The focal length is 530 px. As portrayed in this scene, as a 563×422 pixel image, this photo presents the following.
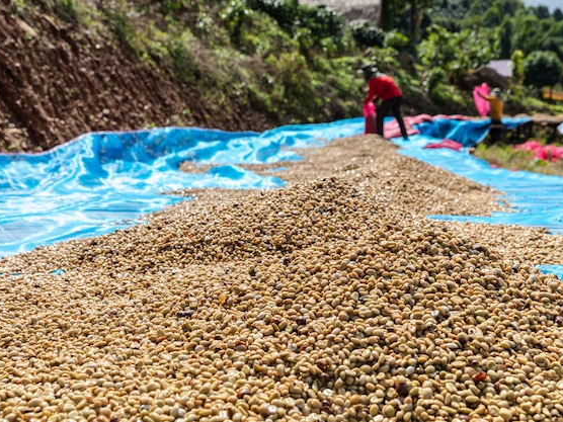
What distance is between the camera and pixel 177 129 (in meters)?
7.84

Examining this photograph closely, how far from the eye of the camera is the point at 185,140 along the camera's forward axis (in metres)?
7.95

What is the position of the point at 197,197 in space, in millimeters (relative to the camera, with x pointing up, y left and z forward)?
(129, 823, 5199)

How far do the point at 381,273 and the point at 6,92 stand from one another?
19.0 feet

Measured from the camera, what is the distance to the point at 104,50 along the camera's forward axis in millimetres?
8512

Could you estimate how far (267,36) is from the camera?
1382cm

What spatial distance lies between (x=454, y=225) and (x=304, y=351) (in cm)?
224

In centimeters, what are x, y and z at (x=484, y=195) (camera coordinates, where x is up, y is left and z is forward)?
(16, -212, 556)

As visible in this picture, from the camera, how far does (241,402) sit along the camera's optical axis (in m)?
1.82

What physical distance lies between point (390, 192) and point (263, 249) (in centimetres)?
212

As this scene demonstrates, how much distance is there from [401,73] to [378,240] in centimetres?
1438

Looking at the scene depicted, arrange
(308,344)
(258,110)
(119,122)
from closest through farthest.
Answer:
(308,344), (119,122), (258,110)

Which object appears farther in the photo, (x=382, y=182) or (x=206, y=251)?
(x=382, y=182)

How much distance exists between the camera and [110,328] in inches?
94.4

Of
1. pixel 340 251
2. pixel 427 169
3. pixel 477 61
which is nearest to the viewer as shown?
pixel 340 251

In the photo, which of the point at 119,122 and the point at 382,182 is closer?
the point at 382,182

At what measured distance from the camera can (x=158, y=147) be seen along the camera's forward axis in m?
7.36

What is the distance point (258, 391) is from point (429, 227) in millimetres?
1536

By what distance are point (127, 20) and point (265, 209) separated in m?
7.32

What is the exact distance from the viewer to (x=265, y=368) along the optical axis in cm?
200

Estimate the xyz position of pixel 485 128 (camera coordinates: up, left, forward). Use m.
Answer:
(1.50, -3.69, 9.64)

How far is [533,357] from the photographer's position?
2145 millimetres

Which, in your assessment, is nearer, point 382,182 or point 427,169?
point 382,182
